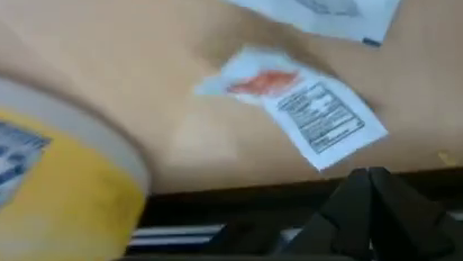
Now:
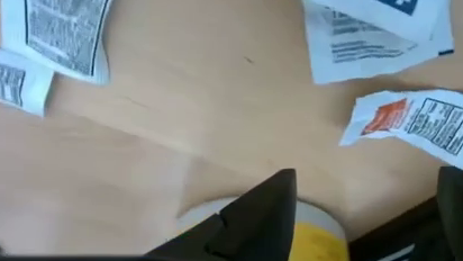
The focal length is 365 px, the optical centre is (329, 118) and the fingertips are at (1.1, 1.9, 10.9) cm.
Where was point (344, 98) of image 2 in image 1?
[227, 32]
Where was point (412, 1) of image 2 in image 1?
out of view
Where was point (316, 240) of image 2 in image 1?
[107, 180]
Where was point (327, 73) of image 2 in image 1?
out of view
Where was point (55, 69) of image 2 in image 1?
out of view
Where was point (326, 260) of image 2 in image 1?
[109, 209]
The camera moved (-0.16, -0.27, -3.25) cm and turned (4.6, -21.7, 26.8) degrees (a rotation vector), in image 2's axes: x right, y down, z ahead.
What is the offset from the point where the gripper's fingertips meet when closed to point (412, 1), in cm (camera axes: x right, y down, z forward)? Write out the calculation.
Match in image 1: out of view, so can't triangulate
Estimated depth ≈ 10.7 cm
Right of the camera = (x − centre x) × depth ÷ focal length = (412 − 329) × 10.7 ÷ 365 = 2.4 cm
Down from the camera = (y − centre y) × depth ÷ focal length = (1 − 118) × 10.7 ÷ 365 = -3.4 cm
Offset = (right, down, depth) − fingertips = (2.4, -3.4, 10.7) − (1.1, 1.9, 10.9) = (1.3, -5.3, -0.2) cm
Would the fingertips close on that exact spot? no
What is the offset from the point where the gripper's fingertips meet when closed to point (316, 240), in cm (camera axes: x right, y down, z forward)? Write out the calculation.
Match in image 1: (107, 180)
Lens distortion: small, but the parallax is too slight for a reliable depth
Estimated depth ≈ 19.2 cm
Right of the camera = (x − centre x) × depth ÷ focal length = (316 − 329) × 19.2 ÷ 365 = -0.7 cm
Down from the camera = (y − centre y) × depth ÷ focal length = (240 − 118) × 19.2 ÷ 365 = 6.4 cm
Offset = (right, down, depth) − fingertips = (-0.7, 6.4, 19.2) − (1.1, 1.9, 10.9) = (-1.8, 4.5, 8.3) cm
Would the fingertips close on that exact spot? no
